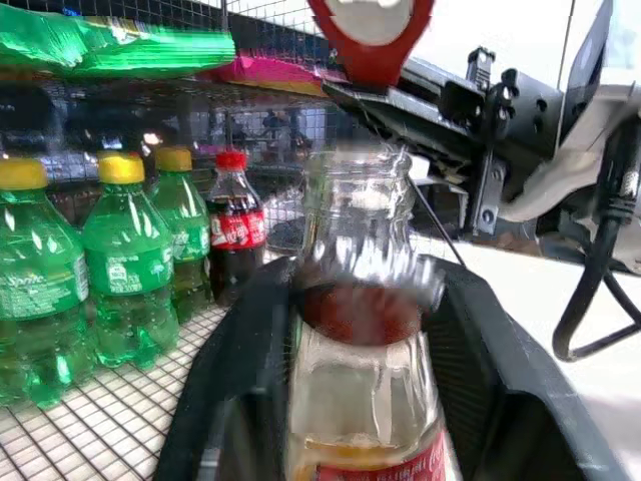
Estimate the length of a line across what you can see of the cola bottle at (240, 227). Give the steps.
Real span ≈ 5.8 cm
Edge pixels: (211, 229), (264, 227)
Span in pixels = √((264 - 211)² + (229 - 227)²) = 53 px
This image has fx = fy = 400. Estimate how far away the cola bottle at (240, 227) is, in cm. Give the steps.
Distance = focal length · real span / span in pixels = 400 · 5.8 / 53 = 43.8 cm
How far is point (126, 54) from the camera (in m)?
0.17
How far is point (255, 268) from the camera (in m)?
0.45
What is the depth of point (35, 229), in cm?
25.9
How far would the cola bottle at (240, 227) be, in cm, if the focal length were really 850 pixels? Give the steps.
Distance = focal length · real span / span in pixels = 850 · 5.8 / 53 = 93.0 cm
